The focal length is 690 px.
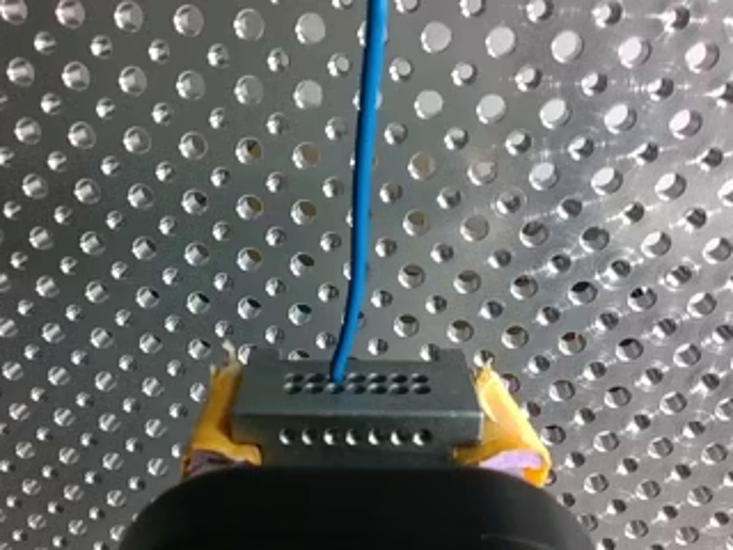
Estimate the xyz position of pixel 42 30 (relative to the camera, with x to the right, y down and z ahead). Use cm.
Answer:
(-10.8, -8.1, 23.1)

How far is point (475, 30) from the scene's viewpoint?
8.57 inches

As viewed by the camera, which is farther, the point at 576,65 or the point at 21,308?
the point at 21,308

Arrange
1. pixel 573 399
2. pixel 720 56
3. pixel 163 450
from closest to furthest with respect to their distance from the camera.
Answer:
pixel 720 56
pixel 573 399
pixel 163 450

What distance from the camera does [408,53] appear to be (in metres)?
0.222

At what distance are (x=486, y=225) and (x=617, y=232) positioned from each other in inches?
1.70

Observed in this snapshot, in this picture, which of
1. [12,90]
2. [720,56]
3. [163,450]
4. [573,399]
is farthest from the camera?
[163,450]

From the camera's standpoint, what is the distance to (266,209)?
9.69 inches

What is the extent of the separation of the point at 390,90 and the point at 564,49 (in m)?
0.055

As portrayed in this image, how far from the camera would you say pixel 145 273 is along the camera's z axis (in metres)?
0.260

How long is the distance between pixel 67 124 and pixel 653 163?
0.199 meters

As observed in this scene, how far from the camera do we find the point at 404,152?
23.4cm

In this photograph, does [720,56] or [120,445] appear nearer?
[720,56]

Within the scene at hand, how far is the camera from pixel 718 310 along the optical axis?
244 mm

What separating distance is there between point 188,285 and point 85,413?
8.0 centimetres

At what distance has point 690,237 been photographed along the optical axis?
235 millimetres

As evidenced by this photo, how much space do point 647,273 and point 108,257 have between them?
0.640 feet

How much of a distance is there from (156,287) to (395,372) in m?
0.165

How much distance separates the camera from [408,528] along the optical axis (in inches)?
2.84

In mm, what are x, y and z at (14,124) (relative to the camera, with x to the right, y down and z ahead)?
(-125, -53, 243)

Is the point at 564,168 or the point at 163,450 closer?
the point at 564,168

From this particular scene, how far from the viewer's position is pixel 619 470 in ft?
0.896

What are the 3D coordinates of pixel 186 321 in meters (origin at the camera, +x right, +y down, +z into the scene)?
(-0.070, 0.018, 0.266)
